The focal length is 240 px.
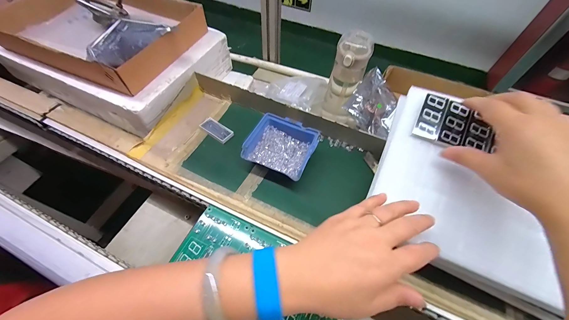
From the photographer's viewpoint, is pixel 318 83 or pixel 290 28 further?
pixel 290 28

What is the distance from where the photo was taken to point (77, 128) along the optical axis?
44.2 centimetres

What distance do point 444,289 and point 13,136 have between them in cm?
104.4

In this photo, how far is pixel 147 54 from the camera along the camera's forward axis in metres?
0.436

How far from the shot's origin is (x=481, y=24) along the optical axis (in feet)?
5.363

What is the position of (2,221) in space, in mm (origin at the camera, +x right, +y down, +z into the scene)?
(-403, 88, 344)

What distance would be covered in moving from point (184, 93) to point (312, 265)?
1.371 ft

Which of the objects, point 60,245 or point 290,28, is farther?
point 290,28

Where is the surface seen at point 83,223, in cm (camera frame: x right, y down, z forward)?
(-83.7, 26.5, 100.4)

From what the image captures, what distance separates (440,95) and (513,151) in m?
0.128

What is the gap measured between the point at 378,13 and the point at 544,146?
2090 millimetres

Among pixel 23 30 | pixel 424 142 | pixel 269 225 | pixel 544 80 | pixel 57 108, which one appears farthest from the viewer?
pixel 544 80

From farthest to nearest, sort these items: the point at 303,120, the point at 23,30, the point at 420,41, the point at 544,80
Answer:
1. the point at 420,41
2. the point at 544,80
3. the point at 23,30
4. the point at 303,120

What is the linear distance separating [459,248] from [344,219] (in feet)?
0.478

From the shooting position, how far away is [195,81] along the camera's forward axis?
0.484 m

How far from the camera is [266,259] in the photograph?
0.202m

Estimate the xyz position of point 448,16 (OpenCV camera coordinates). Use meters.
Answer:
(1.171, -1.025, 1.718)

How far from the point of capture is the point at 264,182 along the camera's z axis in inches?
15.24

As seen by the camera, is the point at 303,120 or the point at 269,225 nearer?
the point at 269,225

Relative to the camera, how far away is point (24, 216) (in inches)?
13.77

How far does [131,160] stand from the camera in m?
0.422

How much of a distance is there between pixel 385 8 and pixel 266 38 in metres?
1.657

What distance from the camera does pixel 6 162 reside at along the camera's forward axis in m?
0.685
